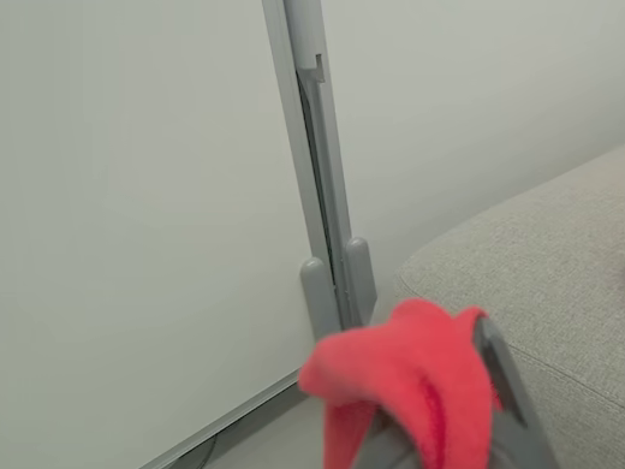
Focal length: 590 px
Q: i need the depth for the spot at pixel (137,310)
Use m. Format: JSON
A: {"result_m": 0.725}
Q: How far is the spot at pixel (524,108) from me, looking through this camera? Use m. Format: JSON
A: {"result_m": 1.028}
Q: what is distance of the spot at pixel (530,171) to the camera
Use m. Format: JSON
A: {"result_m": 1.098}
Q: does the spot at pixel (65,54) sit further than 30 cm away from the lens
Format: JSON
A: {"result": true}
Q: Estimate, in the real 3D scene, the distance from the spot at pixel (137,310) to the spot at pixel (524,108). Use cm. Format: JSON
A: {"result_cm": 71.8}
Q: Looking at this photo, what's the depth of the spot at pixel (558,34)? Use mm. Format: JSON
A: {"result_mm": 1023}
